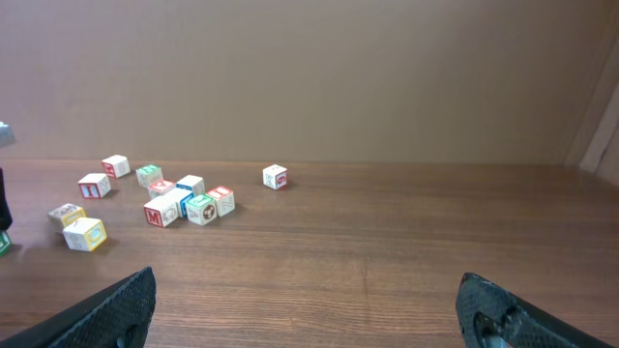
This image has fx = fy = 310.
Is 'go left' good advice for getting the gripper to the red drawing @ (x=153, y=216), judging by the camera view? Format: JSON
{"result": "yes"}

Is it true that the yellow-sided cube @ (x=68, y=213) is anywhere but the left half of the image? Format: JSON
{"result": "no"}

